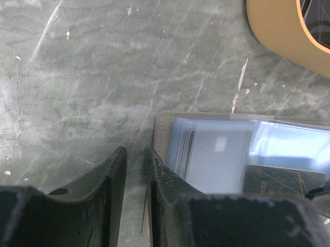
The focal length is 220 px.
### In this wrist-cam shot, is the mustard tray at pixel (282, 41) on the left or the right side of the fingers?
right

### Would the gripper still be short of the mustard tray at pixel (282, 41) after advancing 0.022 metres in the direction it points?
yes

